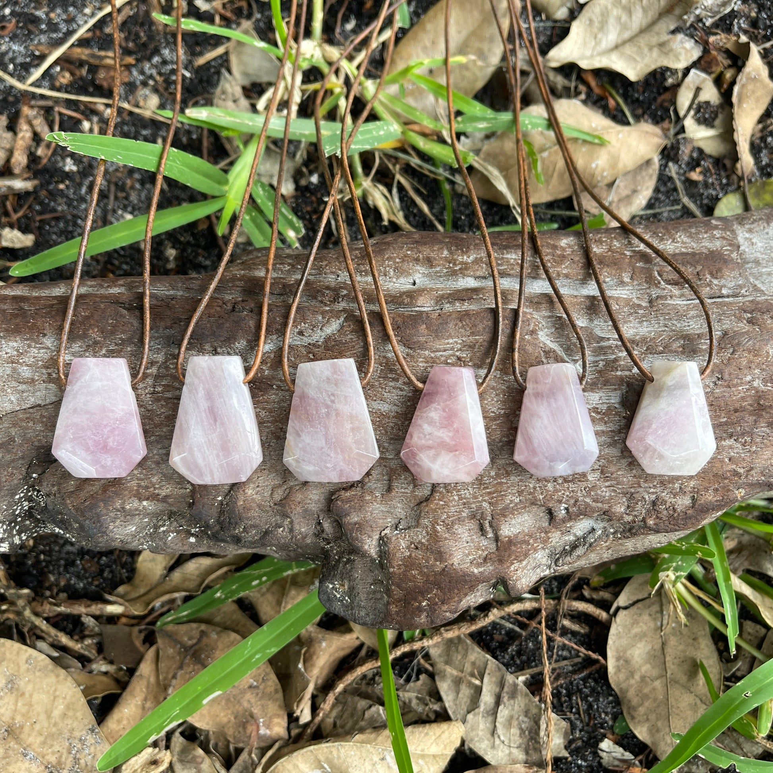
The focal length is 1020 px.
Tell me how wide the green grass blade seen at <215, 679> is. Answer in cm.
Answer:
approximately 0.8 cm
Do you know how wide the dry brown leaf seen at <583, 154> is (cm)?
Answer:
approximately 3.0 cm
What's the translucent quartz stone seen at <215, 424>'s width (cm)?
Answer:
approximately 2.0 cm
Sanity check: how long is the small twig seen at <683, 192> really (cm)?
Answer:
approximately 2.0 cm
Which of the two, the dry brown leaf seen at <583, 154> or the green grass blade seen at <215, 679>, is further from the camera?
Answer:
the dry brown leaf
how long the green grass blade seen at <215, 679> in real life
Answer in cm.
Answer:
approximately 7.4 cm
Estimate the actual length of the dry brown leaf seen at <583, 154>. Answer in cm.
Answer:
approximately 6.2 cm
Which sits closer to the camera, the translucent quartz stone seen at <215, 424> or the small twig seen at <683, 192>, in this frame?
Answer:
the translucent quartz stone
